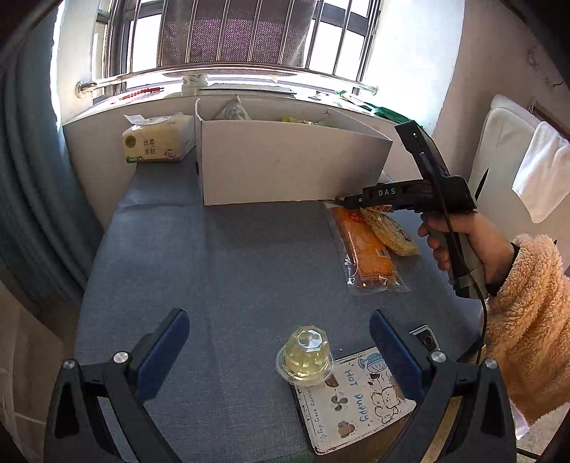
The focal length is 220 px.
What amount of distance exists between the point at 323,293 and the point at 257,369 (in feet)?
0.332

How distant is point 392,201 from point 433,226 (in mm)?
56

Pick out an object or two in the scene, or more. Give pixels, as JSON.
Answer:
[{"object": "clear jelly cup", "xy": [306, 354]}]

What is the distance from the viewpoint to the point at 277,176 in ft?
0.921

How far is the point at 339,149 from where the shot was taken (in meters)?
0.274

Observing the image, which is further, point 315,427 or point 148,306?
point 148,306

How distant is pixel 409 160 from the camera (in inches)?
25.57

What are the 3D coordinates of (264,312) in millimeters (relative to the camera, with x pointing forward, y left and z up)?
(193, 15, -60)

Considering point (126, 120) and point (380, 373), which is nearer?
point (380, 373)

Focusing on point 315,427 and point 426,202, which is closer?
point 315,427

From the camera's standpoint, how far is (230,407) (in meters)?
0.129

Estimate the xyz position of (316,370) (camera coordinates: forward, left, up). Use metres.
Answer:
(0.145, -0.027, -0.093)

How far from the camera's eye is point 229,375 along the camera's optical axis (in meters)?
0.148

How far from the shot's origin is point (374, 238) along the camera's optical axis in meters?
0.274

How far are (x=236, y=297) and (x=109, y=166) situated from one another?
0.538 metres

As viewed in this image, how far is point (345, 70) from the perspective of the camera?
0.747 meters

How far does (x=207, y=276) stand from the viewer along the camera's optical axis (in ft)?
0.691

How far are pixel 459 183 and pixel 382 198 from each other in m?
0.091
